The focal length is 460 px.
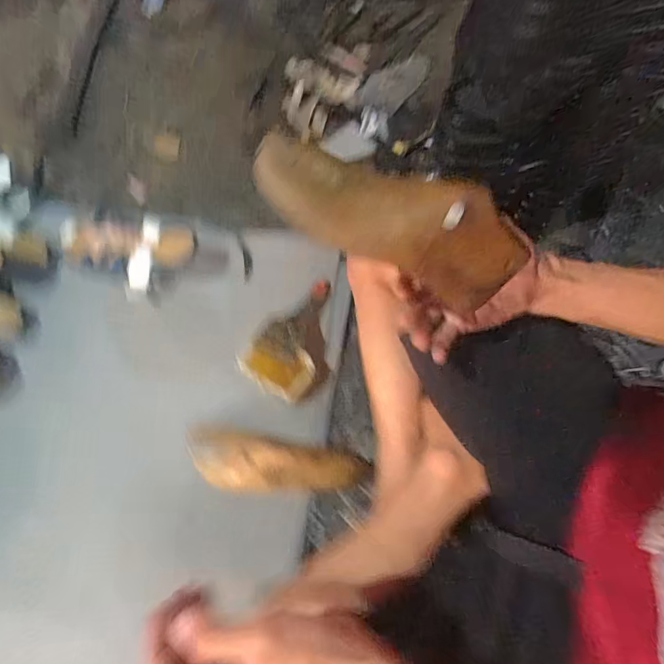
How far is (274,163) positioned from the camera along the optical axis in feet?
0.948

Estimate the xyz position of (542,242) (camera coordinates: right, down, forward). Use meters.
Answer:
(0.365, -0.152, 0.823)

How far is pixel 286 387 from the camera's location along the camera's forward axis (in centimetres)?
62.1

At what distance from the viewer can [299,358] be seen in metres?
0.628

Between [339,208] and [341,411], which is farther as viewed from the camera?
[341,411]

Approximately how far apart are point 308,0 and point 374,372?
2.847 ft

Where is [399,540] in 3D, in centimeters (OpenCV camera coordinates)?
(7.0, 22.0, 46.8)

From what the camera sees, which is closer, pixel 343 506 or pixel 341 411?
pixel 343 506

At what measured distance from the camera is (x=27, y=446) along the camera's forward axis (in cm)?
65.2

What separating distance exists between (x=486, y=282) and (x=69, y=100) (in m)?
1.065

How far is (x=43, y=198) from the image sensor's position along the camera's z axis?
746mm

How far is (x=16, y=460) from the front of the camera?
0.635m

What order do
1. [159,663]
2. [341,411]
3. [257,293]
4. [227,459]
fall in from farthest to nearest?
1. [257,293]
2. [341,411]
3. [227,459]
4. [159,663]

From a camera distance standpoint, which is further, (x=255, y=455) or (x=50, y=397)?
(x=50, y=397)

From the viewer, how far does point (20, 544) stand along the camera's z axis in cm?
59.2

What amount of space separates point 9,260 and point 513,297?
721mm

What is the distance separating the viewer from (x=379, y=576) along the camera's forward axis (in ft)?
1.447

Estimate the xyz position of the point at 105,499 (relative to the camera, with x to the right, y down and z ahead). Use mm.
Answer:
(-353, 261, 679)

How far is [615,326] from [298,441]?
39.8 cm

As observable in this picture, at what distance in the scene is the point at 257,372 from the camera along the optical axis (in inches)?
24.08

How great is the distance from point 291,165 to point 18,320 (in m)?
0.608

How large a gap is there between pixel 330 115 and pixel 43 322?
618 mm

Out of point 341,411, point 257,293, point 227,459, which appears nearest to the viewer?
point 227,459
